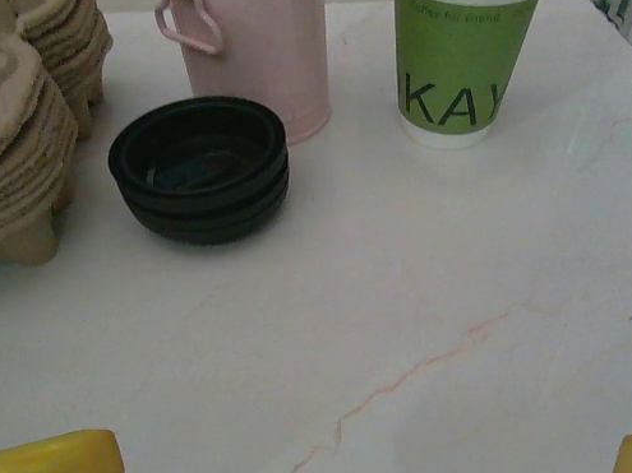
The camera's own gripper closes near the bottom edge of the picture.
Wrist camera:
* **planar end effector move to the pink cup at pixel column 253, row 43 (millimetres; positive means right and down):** [-63, -65]
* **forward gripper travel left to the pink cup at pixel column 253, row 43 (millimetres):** 231
